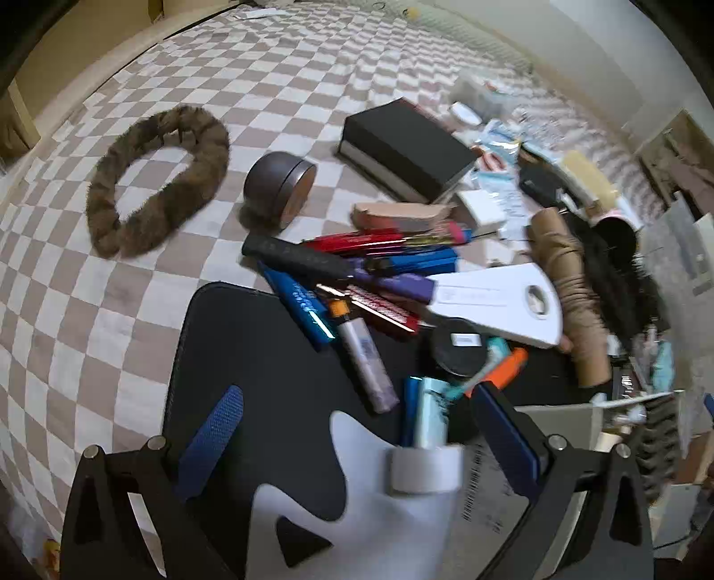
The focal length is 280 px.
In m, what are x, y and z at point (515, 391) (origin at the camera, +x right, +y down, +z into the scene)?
(0.139, 0.074, 0.199)

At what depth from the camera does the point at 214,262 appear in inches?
6.88

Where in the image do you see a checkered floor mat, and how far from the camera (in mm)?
(134, 286), 149 mm

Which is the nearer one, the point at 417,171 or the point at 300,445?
the point at 300,445

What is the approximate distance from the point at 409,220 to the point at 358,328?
0.10 m

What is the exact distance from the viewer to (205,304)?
0.16m

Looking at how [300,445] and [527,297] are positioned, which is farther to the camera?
[527,297]

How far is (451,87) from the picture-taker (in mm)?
365

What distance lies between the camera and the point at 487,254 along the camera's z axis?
245 millimetres

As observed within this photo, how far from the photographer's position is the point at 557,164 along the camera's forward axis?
31.3 cm

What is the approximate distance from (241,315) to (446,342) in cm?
14.0

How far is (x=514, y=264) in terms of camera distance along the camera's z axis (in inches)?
9.79

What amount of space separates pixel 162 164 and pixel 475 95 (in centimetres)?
43.3

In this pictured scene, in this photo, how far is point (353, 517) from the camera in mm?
139

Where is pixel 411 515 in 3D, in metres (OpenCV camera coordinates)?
(0.039, 0.146, 0.147)

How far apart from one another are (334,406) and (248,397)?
54 millimetres

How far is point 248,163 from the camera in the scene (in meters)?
0.21

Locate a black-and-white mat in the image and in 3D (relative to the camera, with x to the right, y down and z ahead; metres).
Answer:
[250, 357], at (-0.065, 0.033, 0.161)
